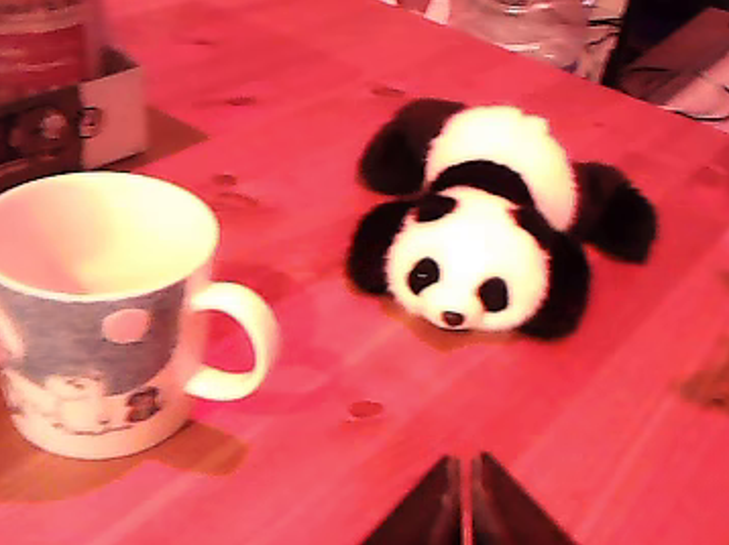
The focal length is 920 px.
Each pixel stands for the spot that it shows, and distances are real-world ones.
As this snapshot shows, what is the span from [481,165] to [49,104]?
0.751ft

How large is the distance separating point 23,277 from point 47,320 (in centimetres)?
4.8

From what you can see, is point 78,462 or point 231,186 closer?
point 78,462

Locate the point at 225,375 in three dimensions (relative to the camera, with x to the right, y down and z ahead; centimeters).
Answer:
(-5.5, 4.1, 37.1)

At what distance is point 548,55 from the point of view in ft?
3.25

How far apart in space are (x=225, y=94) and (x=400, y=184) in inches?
6.58

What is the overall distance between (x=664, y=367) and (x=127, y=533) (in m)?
0.26

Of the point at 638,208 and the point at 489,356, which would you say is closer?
the point at 489,356

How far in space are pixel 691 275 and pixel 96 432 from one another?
33.7cm

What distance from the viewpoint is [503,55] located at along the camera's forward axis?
30.84 inches

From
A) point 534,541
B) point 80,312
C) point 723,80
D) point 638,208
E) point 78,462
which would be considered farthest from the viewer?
point 723,80

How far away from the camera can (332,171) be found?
0.58 meters

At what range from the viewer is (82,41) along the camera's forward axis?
1.662ft

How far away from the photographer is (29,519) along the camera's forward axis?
1.121ft

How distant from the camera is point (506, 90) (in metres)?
0.72

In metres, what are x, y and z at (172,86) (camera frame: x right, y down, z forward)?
(-0.132, -0.129, 0.656)

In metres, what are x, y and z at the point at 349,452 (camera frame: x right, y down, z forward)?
(-0.006, 0.075, 0.381)

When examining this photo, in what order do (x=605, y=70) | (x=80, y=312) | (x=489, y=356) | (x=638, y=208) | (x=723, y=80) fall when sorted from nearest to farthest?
(x=80, y=312) < (x=489, y=356) < (x=638, y=208) < (x=605, y=70) < (x=723, y=80)

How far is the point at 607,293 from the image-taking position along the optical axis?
49.5 cm

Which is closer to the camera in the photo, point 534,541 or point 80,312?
point 534,541

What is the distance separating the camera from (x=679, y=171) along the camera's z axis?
63.1 cm

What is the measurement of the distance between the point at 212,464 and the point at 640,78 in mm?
1374

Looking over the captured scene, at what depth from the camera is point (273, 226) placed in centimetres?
52.2
